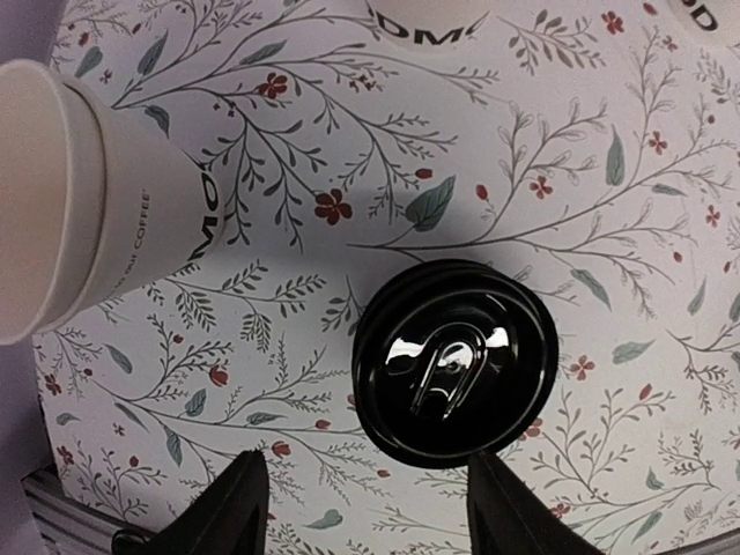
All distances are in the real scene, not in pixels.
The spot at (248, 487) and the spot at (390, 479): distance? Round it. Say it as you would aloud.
Six inches

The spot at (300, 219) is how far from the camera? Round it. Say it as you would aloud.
Eight inches

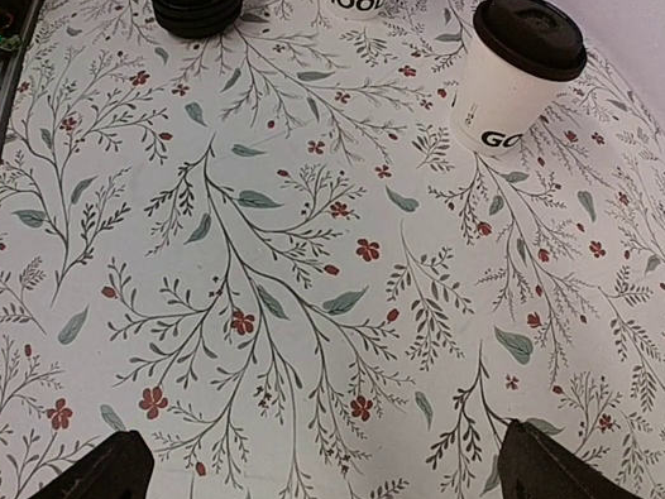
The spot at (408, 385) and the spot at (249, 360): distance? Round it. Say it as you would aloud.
Four inches

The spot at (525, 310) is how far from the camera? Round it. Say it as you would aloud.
Eleven inches

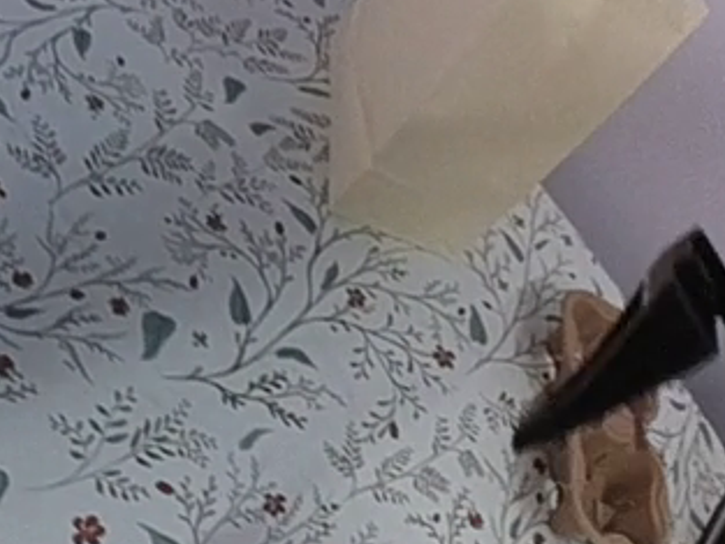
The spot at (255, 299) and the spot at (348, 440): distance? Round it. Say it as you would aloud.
Four inches

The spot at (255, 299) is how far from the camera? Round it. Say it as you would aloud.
Nineteen inches

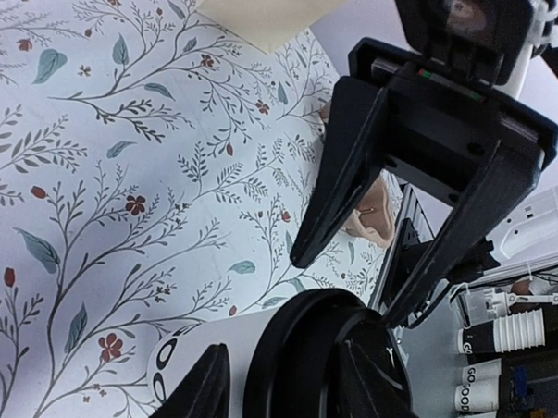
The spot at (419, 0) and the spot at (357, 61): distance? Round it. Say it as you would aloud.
Three inches

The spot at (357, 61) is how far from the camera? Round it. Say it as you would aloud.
Five inches

